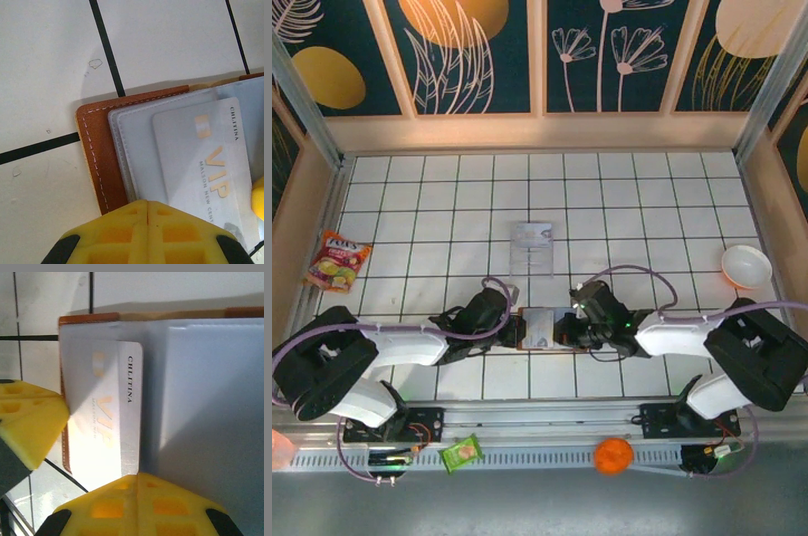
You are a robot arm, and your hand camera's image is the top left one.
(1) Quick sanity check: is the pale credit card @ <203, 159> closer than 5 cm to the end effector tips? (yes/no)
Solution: Yes
